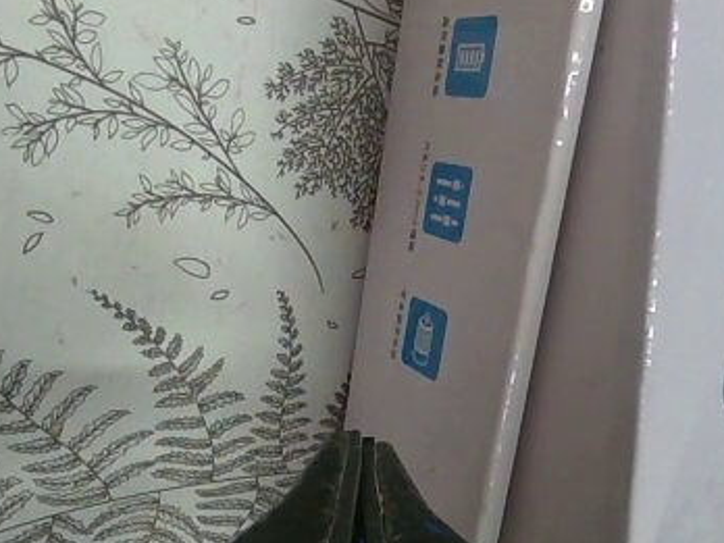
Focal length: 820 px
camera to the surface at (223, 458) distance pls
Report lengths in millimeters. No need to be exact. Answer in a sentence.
The camera is 197 millimeters from the surface at (223, 458).
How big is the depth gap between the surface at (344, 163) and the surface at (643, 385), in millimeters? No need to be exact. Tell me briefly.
Around 60 millimeters, I think.
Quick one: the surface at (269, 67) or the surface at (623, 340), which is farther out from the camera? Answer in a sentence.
The surface at (269, 67) is deeper.
